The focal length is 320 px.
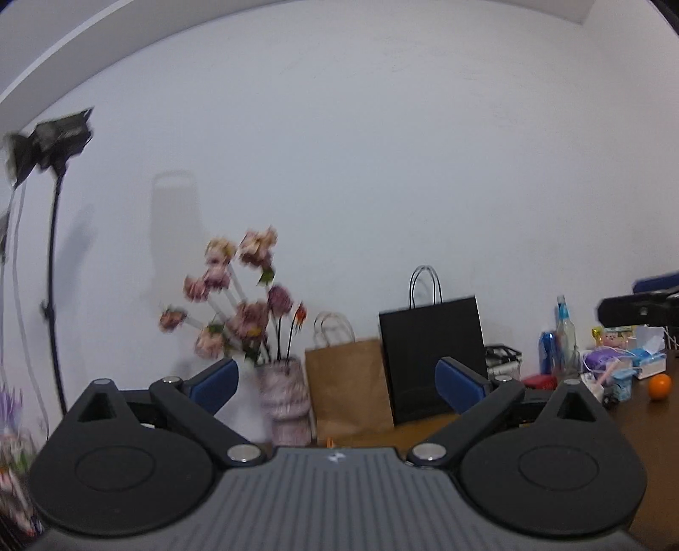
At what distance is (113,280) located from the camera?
943 mm

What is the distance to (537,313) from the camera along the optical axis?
85.4 centimetres

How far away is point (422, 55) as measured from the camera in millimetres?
989

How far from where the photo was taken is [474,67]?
974 millimetres

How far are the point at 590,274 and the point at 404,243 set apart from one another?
696 mm

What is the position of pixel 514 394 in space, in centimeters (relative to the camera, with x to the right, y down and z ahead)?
(5.4, 3.4, 8.2)

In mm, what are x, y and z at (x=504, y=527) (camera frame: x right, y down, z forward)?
(28, 41, 36)

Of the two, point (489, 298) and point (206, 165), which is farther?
point (206, 165)

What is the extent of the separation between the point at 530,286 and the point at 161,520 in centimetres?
104.2

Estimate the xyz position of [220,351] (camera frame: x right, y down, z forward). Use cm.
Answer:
(-28.1, 16.3, 70.5)

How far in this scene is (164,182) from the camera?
97.5 centimetres

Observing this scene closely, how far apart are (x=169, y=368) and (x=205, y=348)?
0.353 metres

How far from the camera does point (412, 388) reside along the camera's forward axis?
29.32 inches

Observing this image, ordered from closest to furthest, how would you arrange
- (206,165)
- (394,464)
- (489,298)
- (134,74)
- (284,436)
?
(394,464)
(284,436)
(489,298)
(206,165)
(134,74)

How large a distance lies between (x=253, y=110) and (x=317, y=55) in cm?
35.5

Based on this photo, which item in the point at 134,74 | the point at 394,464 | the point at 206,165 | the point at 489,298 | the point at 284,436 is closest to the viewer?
the point at 394,464

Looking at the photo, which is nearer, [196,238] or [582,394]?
[582,394]

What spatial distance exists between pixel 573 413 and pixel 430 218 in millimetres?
890

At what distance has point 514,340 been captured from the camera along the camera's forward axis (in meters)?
0.851

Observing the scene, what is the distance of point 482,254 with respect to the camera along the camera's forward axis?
0.886 meters

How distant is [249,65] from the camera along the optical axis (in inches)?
40.26

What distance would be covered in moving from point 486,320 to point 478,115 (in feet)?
2.352

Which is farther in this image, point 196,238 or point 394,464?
point 196,238
